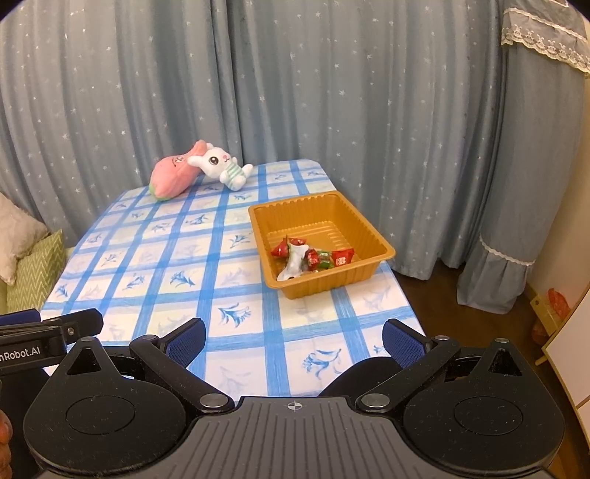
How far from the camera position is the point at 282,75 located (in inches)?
34.15

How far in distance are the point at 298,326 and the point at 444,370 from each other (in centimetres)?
35.2

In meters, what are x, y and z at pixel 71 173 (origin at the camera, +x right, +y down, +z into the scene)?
(-0.972, -0.360, 0.882)

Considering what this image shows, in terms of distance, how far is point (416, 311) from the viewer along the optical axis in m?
1.322

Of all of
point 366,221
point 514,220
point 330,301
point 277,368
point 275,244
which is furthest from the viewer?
point 514,220

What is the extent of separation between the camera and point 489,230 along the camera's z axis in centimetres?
108.9

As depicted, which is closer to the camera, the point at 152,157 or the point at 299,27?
the point at 299,27

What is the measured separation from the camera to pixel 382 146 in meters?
1.106

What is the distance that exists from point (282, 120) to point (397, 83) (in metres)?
0.511

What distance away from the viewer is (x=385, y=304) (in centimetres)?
42.9

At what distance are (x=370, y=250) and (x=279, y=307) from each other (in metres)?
0.191

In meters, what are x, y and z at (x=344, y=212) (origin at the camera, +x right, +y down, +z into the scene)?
(0.110, -0.091, 0.580)

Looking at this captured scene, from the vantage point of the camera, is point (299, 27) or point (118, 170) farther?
point (118, 170)

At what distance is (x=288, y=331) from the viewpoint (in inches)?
16.03

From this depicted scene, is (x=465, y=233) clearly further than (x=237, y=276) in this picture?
Yes

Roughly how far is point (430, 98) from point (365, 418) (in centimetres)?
125.2

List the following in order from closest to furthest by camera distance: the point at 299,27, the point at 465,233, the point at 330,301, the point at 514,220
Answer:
1. the point at 330,301
2. the point at 299,27
3. the point at 514,220
4. the point at 465,233

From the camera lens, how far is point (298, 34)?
2.516 ft

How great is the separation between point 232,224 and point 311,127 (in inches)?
22.78

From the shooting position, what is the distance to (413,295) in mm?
1407

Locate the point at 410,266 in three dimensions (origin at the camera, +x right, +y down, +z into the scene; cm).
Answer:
(64.8, 6.1, 144.5)

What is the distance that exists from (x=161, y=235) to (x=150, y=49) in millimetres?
714

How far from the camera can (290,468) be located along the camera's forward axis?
38mm
